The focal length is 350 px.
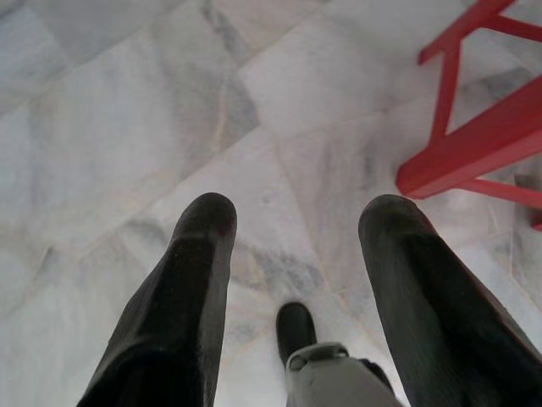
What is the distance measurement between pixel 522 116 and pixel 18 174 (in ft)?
2.844

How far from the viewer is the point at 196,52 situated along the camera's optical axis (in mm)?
742

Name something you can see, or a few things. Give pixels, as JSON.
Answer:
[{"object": "red stool", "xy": [474, 145]}]

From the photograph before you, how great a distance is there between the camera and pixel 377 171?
71.0 centimetres

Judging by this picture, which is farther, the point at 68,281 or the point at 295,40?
the point at 295,40

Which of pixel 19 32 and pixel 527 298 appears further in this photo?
pixel 19 32

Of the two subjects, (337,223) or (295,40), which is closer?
(337,223)

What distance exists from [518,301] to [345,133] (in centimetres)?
48.1

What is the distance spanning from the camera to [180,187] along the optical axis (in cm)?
69.7

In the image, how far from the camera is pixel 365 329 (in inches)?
26.07

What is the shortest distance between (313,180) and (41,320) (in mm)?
590

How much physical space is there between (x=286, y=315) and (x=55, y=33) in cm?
82.7

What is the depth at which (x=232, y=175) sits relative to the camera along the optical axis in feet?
2.305

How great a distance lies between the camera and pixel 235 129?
71.7 cm

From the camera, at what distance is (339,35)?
783 millimetres

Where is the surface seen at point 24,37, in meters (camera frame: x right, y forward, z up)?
(-0.584, 0.804, 0.397)

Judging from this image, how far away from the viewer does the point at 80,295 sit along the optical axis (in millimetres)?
661

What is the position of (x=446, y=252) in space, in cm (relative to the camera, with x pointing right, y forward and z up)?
(3.7, 7.2, -1.0)
